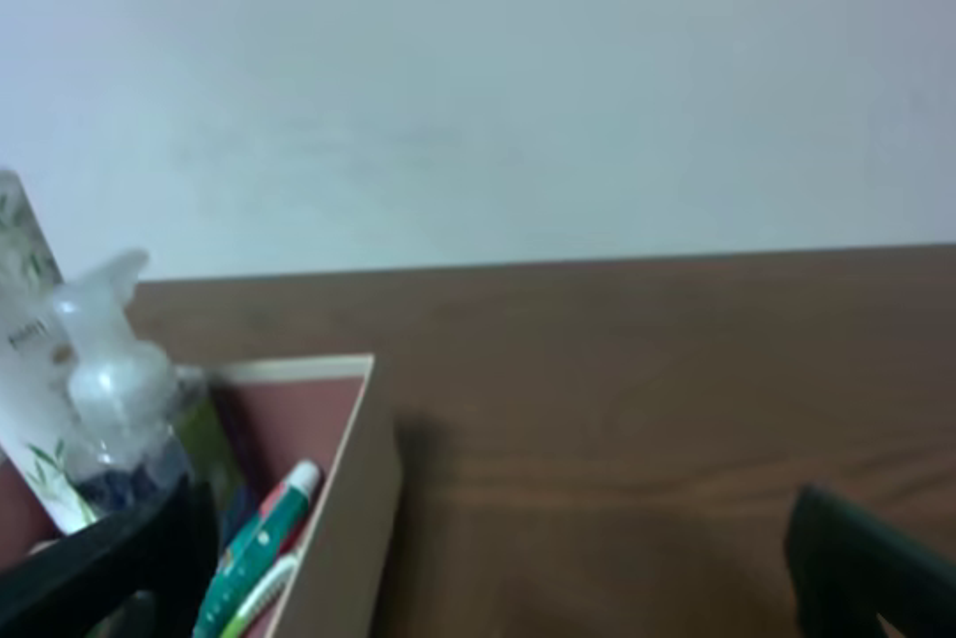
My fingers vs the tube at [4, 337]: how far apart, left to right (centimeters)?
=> left by 22.9 centimeters
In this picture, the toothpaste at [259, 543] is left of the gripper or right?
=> left
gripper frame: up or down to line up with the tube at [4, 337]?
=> down
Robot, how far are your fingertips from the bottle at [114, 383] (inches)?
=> 9.0 inches
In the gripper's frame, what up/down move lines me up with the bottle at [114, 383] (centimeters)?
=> down by 5.8 centimeters
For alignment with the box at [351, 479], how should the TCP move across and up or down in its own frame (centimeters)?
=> left by 7.1 centimeters; down by 10.9 centimeters
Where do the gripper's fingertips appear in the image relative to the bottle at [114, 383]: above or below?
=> below
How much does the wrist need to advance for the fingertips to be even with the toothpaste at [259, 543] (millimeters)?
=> 151 millimeters
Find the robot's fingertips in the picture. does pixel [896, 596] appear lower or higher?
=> lower
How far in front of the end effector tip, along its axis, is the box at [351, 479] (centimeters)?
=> 13.9 centimeters
